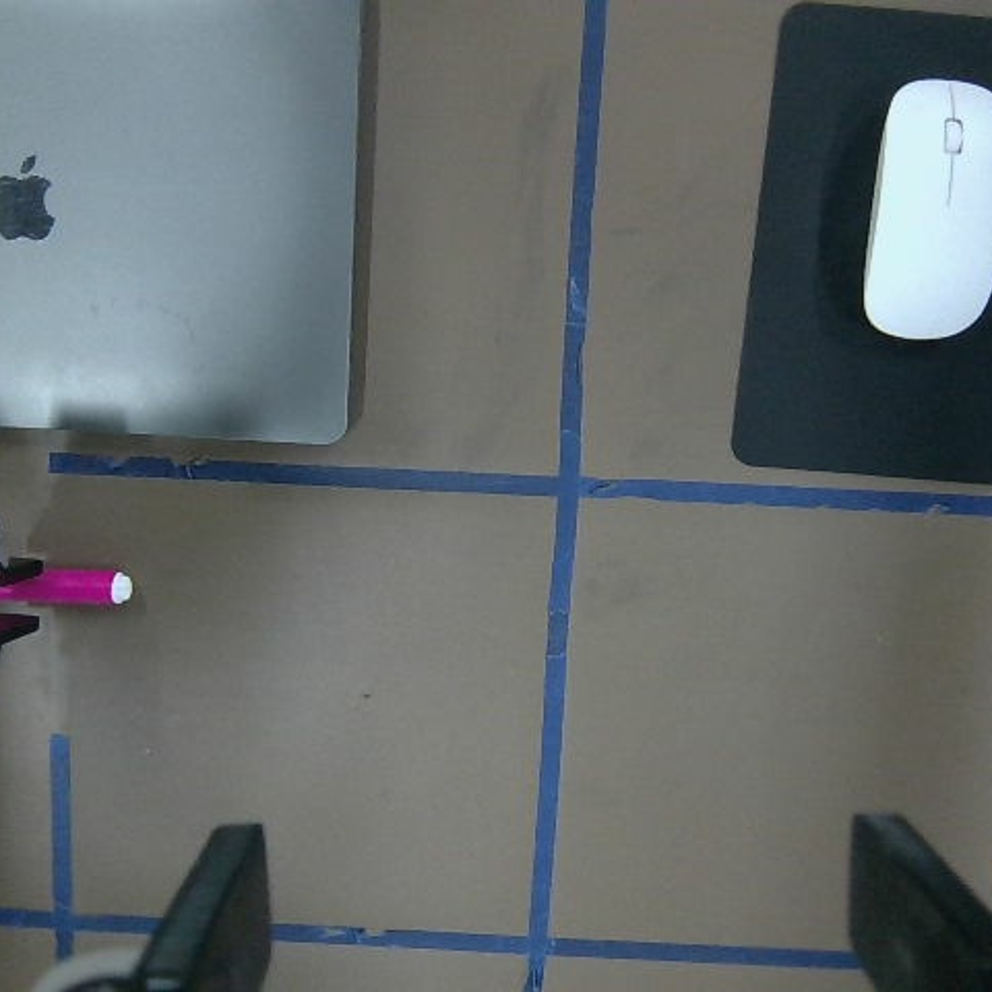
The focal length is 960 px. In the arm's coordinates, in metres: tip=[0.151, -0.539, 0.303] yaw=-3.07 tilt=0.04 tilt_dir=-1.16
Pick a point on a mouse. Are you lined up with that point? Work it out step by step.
Mouse: pixel (947, 135)
Going straight down, the gripper lands at: (516, 565)
Offset right in the picture ≈ 0.190 m
Offset up in the picture ≈ 0.190 m
Picture right, in the arm's axes = (cos(yaw), sin(yaw)) = (cos(-3.07), sin(-3.07)) = (-0.997, -0.072)
Picture up, in the arm's axes = (-sin(yaw), cos(yaw)) = (0.072, -0.997)
Move = offset right × picture right + offset up × picture up = 0.190 × (-0.997, -0.072) + 0.190 × (0.072, -0.997) = (-0.176, -0.203) m
Target = tip + move = (0.151, -0.539) + (-0.176, -0.203) = (-0.025, -0.742) m
Distance to move = √((-0.176)² + (-0.203)²) = 0.269 m
Lined up (within 0.02 m)? 0.269 ≥ 0.02, so no
